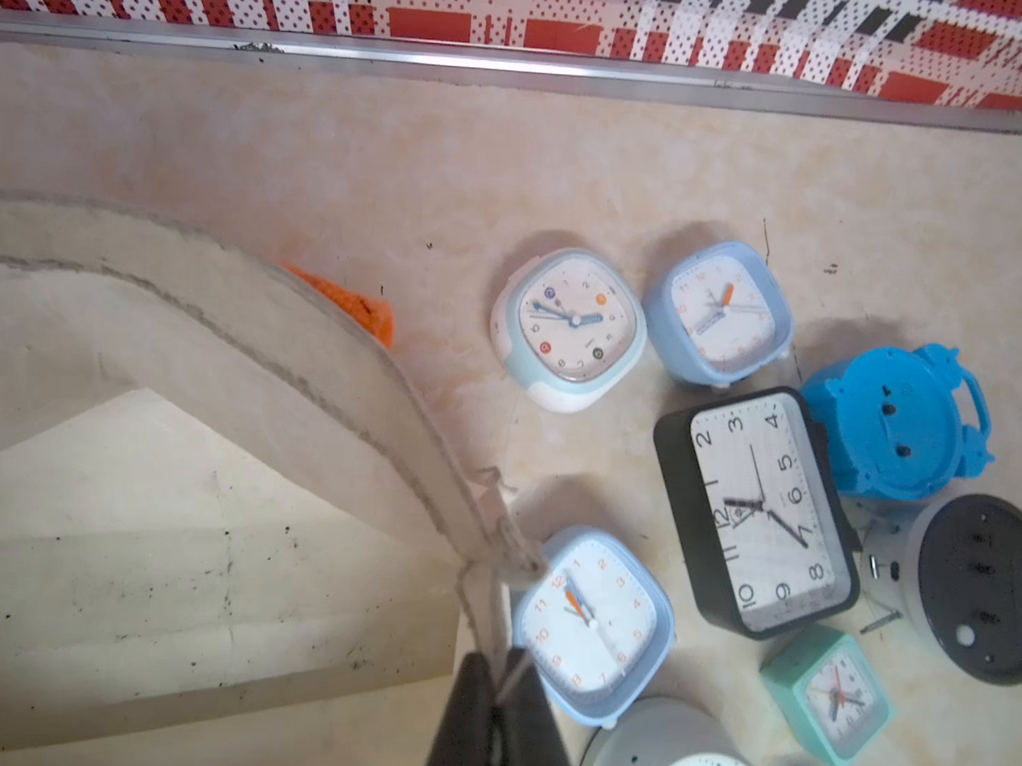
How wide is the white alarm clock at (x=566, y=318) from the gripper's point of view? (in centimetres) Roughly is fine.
Around 10 centimetres across.
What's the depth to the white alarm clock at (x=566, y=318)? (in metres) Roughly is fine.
The camera is 0.32 metres from the white alarm clock at (x=566, y=318).
